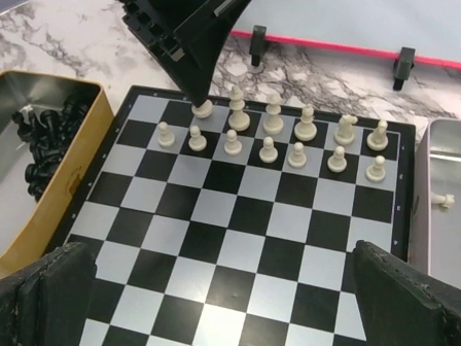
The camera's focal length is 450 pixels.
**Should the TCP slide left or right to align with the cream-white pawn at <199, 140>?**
The lateral correction needed for the cream-white pawn at <199, 140> is to the left.

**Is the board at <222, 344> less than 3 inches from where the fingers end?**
no

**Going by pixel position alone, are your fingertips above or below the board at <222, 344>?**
The fingertips appear above the board at <222, 344> in the shot.

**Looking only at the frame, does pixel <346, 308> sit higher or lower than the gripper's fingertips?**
Pixel <346, 308> is lower in the frame.

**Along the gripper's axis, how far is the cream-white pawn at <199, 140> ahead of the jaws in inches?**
In the pointing direction, the distance still to close between the jaws and the cream-white pawn at <199, 140> is 8.6 inches.

